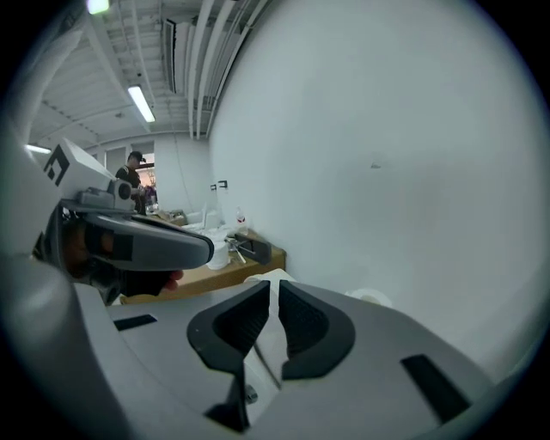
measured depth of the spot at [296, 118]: 0.467m
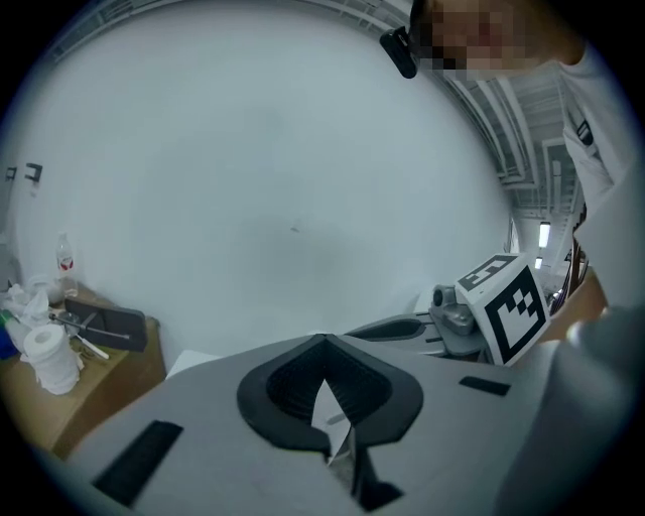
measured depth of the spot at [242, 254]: 0.407m
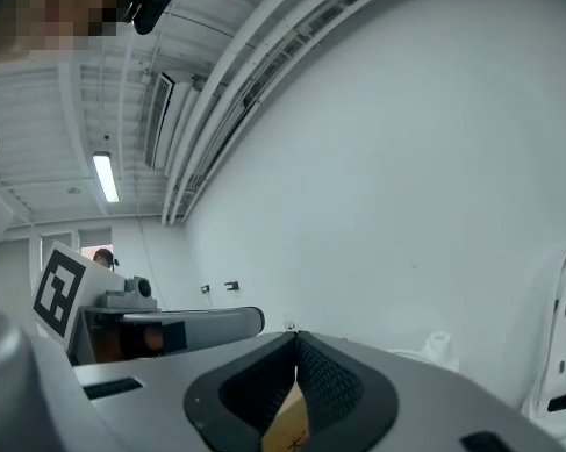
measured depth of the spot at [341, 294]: 0.910m
